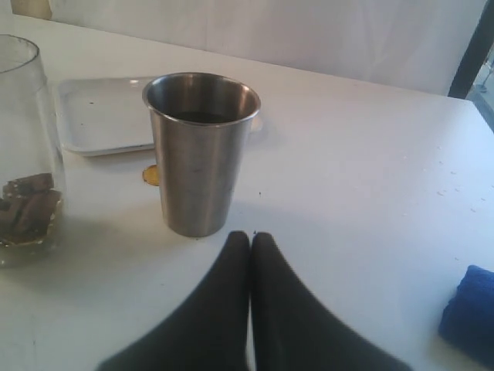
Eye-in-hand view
Question: In a straight line, how far is the tumbler @ x=203, y=154 from the fingertips, in m? Leave out the unit.
Answer: 0.157

Question: For the blue cloth @ x=470, y=314, what's the left/right correction for the gripper, in m?
Answer: 0.161 to the right

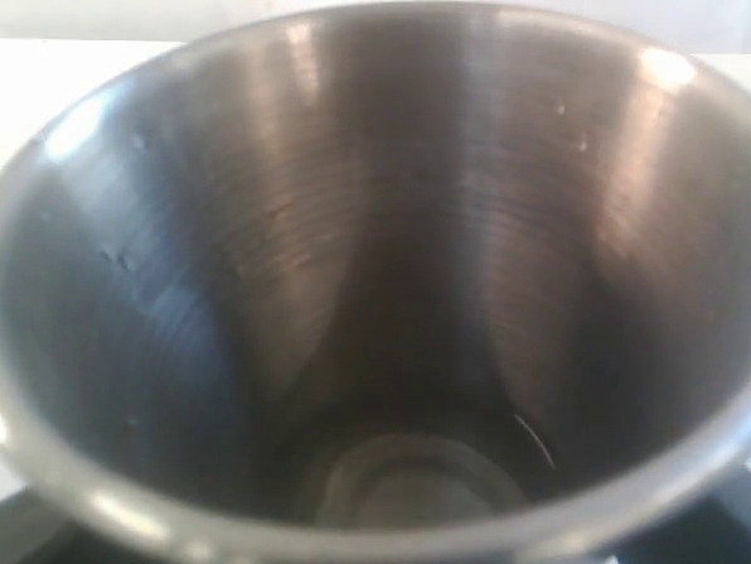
Question: In a straight line, how far is the tumbler @ x=403, y=252 from the fingertips, in m? Leave out the unit.
Answer: 0.042

